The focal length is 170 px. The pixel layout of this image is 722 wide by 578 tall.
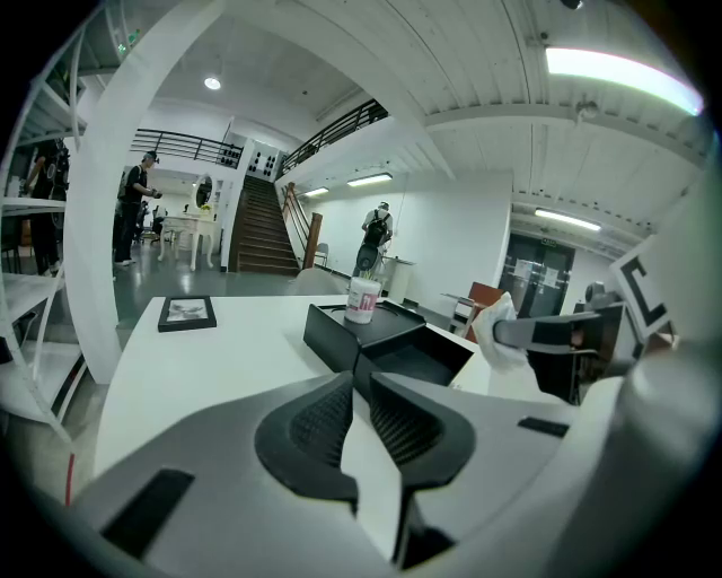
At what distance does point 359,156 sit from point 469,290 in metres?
3.133

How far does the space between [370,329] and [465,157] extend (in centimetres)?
324.7

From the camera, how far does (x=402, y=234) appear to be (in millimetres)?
3185

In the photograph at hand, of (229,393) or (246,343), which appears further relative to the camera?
(246,343)

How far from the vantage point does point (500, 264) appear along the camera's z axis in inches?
93.62

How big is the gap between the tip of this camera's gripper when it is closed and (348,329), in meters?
0.139

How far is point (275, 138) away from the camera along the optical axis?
156.91 inches

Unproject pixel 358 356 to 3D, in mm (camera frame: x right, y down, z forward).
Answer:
(-3, 93, 228)

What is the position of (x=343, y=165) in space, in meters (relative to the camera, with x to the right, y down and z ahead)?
(-0.369, -2.718, 3.256)

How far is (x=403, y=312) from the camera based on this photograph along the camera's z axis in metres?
0.435

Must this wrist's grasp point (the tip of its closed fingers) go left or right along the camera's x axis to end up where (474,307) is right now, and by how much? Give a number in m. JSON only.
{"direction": "right", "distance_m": 1.517}

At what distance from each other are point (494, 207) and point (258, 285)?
3.761 m

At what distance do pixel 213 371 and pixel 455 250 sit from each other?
302.9 centimetres

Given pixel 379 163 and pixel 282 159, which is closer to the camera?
pixel 379 163

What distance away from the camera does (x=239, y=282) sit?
6.883ft

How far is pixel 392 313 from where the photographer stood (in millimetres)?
424

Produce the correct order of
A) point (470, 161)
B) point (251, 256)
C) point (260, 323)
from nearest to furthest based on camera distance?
point (260, 323) → point (470, 161) → point (251, 256)

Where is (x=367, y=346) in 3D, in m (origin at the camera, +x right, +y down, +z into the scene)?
(0.010, 0.083, 0.241)

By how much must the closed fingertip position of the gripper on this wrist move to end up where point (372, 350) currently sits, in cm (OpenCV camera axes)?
(1.2, 4.3, 14.9)

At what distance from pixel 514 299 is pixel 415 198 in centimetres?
371.9

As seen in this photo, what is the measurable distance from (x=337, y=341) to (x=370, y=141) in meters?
3.194

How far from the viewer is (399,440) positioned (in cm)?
7.1

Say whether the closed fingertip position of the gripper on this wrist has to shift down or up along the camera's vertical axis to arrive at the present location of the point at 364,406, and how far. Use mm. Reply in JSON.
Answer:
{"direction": "down", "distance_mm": 106}

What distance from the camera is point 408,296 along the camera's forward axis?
3089 mm

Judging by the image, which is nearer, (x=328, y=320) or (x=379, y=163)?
(x=328, y=320)

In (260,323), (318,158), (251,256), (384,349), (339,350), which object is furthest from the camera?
(318,158)

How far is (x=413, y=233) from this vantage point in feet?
9.953
